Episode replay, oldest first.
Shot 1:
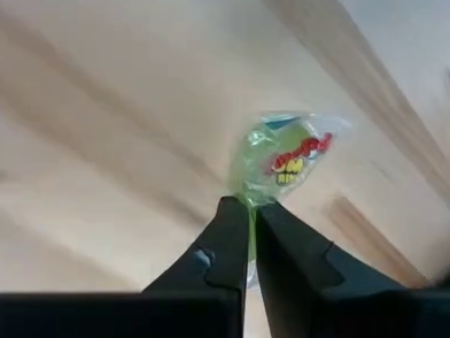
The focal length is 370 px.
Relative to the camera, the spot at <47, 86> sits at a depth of 11.3 centimeters.
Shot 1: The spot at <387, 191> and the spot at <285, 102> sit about 6.9 centimeters from each other.
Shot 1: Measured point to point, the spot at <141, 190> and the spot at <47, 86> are 4.8 centimeters apart.
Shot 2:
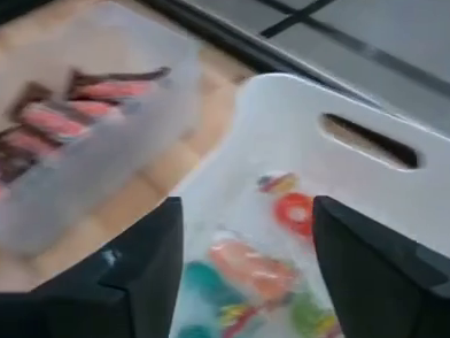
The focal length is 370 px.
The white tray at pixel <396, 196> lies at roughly 20.9 centimeters from the camera.
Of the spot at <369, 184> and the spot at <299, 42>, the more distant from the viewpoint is the spot at <299, 42>.
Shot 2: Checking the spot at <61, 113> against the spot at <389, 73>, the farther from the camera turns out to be the spot at <389, 73>.
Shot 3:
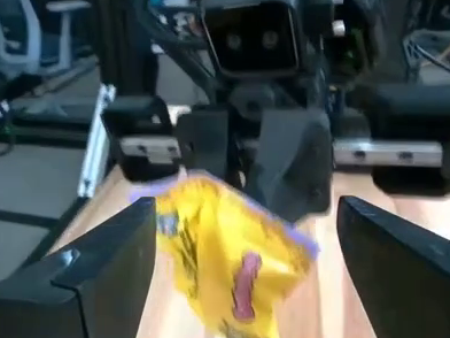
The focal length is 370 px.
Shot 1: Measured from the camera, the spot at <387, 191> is 16.7 centimeters away.
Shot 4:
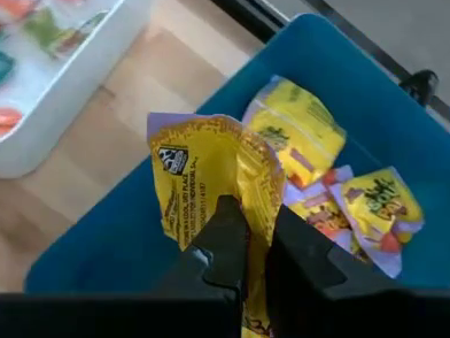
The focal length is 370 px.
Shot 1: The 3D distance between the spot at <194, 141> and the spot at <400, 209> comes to 10.5 centimeters.
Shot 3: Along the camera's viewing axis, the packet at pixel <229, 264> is 11.9 centimeters out.
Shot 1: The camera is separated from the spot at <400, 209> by 17.4 centimeters.
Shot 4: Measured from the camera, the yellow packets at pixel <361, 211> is 28.0 centimeters away.
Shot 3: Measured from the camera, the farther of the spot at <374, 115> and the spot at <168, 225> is the spot at <374, 115>.
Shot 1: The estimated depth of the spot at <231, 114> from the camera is 13.2 centimeters.
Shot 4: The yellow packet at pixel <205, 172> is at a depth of 10.9 centimeters.
